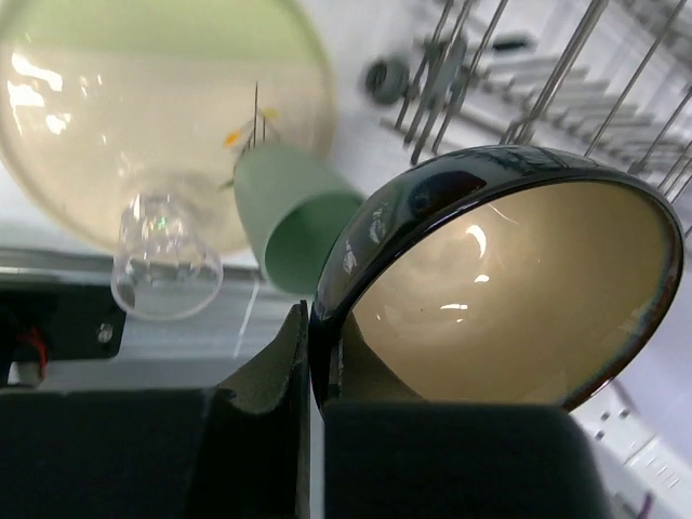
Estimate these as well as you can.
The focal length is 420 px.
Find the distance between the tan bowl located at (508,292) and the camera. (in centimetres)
18.6 centimetres

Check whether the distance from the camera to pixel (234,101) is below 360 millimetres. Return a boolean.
true

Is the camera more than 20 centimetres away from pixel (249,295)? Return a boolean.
true

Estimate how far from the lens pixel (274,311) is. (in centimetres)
41.6 centimetres

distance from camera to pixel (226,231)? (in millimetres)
336 millimetres

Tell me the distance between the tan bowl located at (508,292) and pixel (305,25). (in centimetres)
21.5 centimetres

